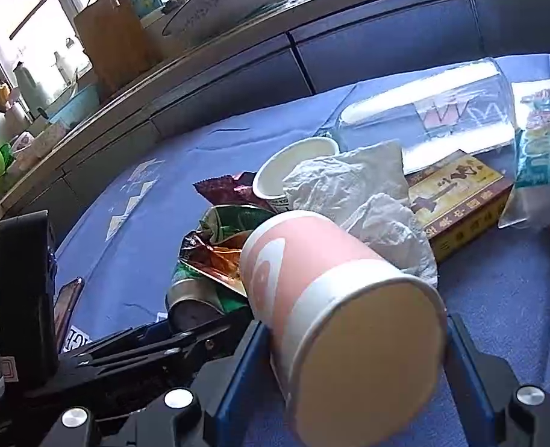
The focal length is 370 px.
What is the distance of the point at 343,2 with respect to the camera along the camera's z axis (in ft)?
2.066

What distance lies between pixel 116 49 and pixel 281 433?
54.74 inches

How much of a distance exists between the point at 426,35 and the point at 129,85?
1.021 m

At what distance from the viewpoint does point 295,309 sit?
0.333 ft

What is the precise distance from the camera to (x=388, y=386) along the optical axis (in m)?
0.099

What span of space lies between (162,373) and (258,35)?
0.703 metres

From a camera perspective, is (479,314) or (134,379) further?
(479,314)

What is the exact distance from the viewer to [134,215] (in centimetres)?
51.5

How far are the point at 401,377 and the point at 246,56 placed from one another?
2.459 feet

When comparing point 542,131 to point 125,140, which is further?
point 125,140

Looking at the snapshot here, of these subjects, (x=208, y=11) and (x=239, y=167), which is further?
(x=208, y=11)

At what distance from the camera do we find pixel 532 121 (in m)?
0.160

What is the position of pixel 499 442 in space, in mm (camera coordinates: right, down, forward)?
(45, 47, 57)

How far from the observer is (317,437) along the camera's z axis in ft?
0.338

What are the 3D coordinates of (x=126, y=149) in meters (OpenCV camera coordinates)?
(-0.393, -0.189, 0.900)

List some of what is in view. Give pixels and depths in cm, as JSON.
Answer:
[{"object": "pink paper cup", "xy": [345, 331], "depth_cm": 9.1}]

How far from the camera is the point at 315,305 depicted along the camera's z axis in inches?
3.73

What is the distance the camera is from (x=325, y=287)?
9.7 centimetres
